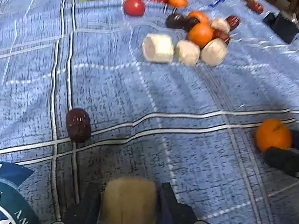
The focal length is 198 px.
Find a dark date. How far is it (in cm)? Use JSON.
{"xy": [78, 125], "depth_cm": 14.4}
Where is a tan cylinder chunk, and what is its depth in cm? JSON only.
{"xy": [129, 205], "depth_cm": 10.4}
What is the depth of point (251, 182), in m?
0.144
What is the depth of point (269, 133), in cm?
13.9
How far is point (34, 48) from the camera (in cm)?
20.2
